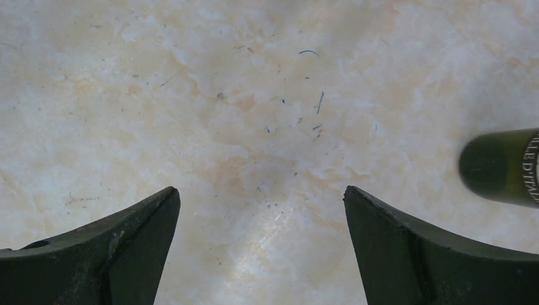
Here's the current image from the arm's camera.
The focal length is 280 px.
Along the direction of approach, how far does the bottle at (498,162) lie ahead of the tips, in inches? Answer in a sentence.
The fingertips would come level with the bottle at (498,162) after a forward move of 3.1 in.
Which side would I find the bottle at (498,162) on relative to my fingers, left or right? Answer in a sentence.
The bottle at (498,162) is positioned to the gripper's right.
